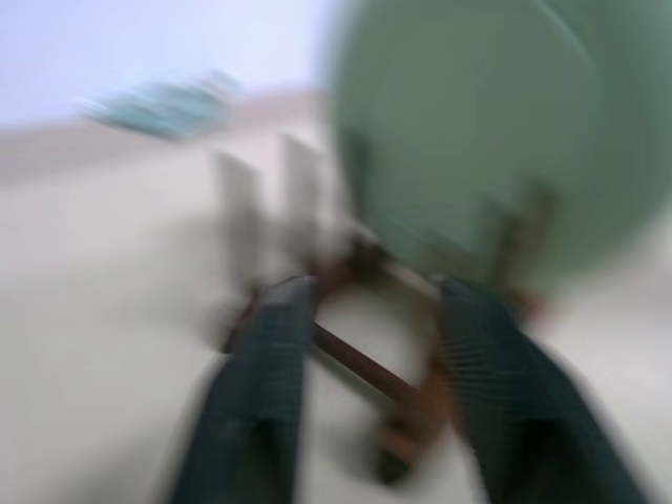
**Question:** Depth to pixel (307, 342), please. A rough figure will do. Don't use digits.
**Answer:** eight centimetres

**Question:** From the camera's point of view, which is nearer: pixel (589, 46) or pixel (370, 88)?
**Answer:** pixel (589, 46)

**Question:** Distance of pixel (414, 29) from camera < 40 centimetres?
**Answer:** yes

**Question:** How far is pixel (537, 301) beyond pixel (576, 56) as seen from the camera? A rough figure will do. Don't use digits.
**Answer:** six centimetres

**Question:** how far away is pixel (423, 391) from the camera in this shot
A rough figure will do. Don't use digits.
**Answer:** sixteen centimetres

